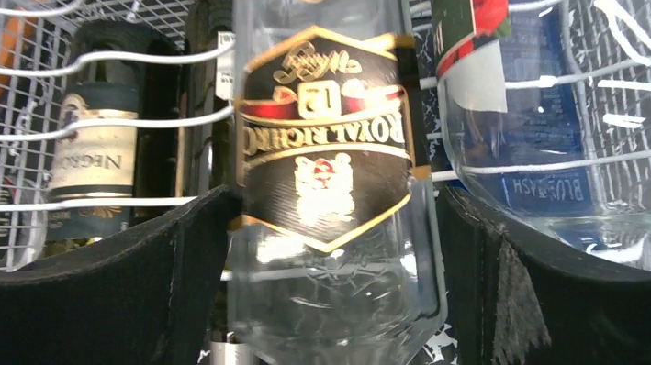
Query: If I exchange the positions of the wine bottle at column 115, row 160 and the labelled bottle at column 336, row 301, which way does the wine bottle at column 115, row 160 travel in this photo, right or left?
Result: right
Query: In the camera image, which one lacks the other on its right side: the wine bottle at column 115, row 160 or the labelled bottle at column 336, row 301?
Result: the labelled bottle
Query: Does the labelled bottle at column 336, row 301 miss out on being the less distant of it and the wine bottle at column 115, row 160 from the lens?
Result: no
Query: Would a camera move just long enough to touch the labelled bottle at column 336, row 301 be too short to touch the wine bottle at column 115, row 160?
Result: yes
